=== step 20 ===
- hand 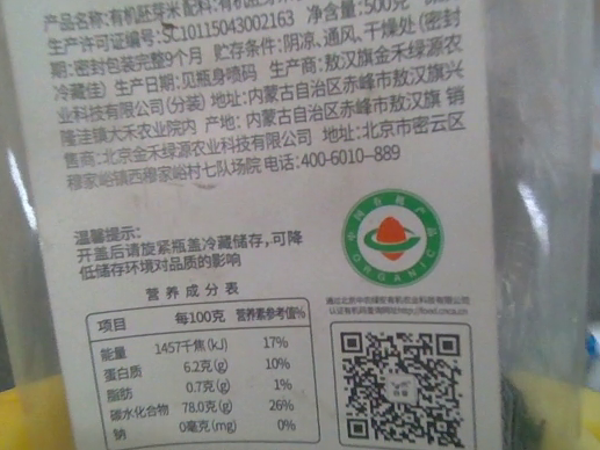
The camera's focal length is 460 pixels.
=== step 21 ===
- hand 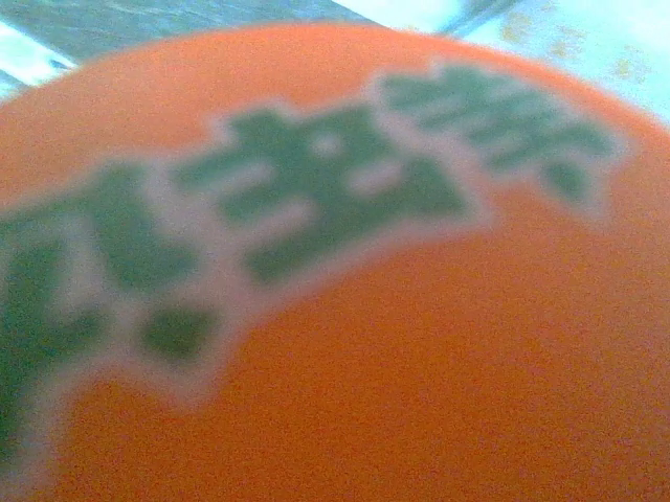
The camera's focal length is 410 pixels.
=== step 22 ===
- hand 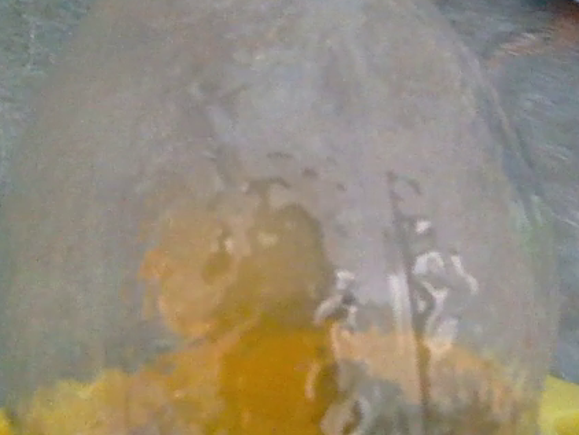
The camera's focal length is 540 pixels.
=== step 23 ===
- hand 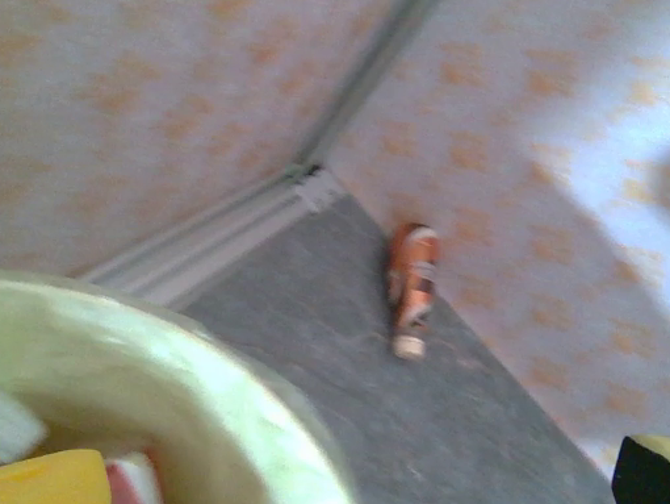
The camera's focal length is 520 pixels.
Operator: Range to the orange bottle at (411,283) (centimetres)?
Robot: 60.9 centimetres
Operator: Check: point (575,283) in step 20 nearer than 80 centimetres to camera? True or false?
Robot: true
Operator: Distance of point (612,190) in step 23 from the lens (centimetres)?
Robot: 51.5 centimetres
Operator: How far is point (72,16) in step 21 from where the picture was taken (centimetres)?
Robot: 33.1 centimetres
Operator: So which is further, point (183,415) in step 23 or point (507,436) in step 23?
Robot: point (507,436) in step 23
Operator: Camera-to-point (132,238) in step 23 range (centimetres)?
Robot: 55.4 centimetres
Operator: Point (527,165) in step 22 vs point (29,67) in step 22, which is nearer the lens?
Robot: point (29,67) in step 22
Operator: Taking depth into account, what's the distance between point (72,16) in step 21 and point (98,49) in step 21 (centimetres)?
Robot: 3.0 centimetres
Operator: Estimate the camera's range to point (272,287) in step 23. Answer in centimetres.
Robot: 57.5 centimetres
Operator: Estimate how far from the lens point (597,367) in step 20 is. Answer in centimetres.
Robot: 41.3 centimetres
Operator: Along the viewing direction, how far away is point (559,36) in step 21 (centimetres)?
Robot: 63.0 centimetres
